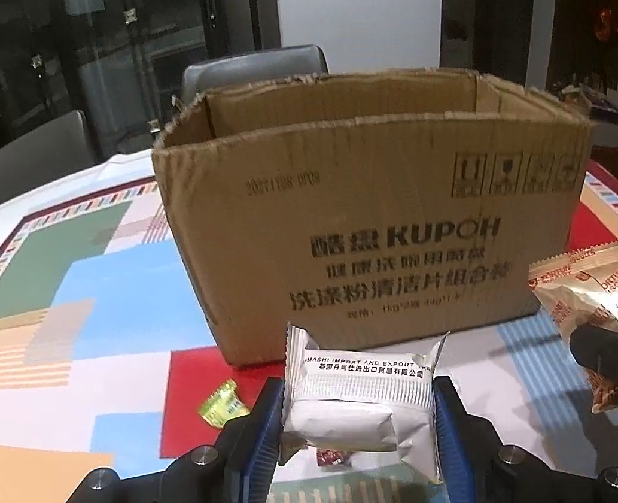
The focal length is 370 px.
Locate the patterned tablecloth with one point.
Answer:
[32,305]

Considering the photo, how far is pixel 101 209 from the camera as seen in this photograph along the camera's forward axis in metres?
0.48

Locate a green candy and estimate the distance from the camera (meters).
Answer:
(222, 402), 0.211 meters

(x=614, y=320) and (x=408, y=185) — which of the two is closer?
(x=614, y=320)

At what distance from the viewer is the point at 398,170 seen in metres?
0.16

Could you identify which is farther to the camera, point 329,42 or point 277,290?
point 329,42

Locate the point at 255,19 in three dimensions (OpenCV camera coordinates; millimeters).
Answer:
(-223, -857, 1158)

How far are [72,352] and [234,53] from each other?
1.34m

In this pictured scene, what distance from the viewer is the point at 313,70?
32.81 inches

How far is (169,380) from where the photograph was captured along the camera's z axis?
23.9 cm

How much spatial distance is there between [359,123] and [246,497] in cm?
13.7

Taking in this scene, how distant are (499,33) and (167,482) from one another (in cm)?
343.9

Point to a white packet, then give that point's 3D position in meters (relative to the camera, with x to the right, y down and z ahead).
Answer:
[361, 393], at (0.014, 0.040, 0.097)

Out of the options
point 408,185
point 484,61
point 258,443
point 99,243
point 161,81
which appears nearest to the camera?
point 258,443

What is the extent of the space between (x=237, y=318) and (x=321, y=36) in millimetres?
1272

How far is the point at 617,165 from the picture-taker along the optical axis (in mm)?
597

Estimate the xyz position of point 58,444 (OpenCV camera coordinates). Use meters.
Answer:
(-0.194, 0.133, 0.200)

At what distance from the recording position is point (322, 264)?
188 millimetres

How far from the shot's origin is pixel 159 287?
320 millimetres

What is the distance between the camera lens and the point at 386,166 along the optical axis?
15.8cm
